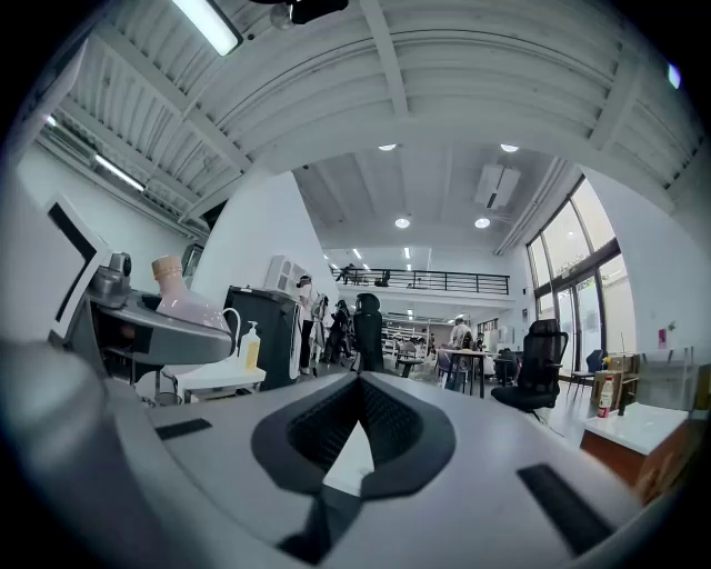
Q: Is the spot at (479, 178) further away from the camera than the spot at (411, 238)? Answer yes or no.
A: no
Q: Determine whether the spot at (367, 231) is positioned farther from the camera than the spot at (403, 195). Answer yes or no.
A: yes
Q: How much distance separates the camera from the spot at (269, 276)?
A: It's 8.7 feet away.
Q: Say the depth of the spot at (257, 240).
A: Maybe 7.5 feet.
Q: Estimate how far from the lens the spot at (358, 287) is.
A: Roughly 22.5 feet from the viewpoint.
Q: What's the spatial distance between the spot at (411, 238) and the spot at (269, 276)?
A: They're about 18.6 feet apart.
